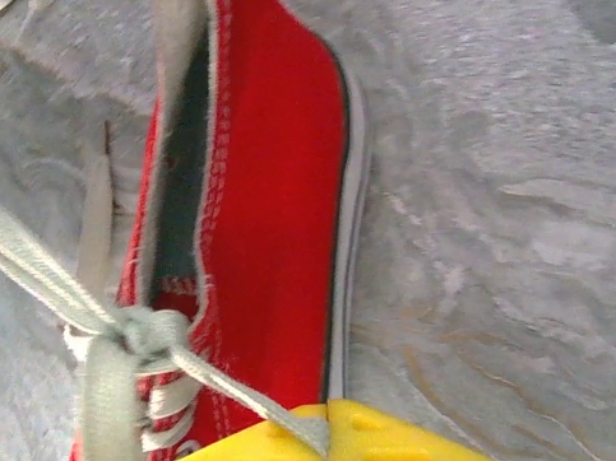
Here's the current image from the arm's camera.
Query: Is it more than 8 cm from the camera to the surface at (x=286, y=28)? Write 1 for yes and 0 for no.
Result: 1
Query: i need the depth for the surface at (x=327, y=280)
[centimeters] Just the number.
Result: 15.3
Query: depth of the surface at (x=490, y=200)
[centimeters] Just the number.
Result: 16.0
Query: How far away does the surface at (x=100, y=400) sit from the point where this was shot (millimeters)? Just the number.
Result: 93
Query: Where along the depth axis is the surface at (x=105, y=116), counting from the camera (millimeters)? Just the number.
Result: 222
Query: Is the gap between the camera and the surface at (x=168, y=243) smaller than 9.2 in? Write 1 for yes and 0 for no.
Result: 1
